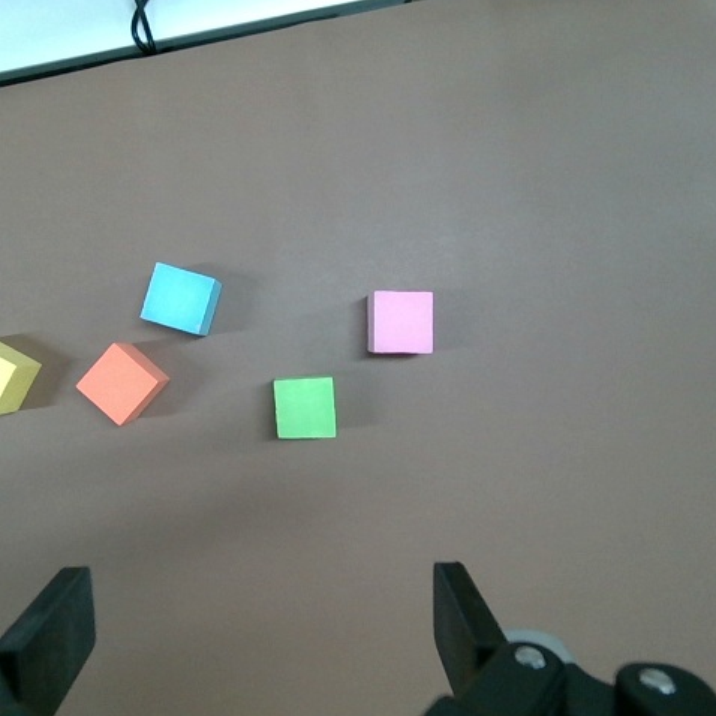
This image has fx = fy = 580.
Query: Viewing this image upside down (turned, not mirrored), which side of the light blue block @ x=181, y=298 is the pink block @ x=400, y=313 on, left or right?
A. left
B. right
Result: A.
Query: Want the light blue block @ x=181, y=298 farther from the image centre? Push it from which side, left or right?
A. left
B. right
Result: B.
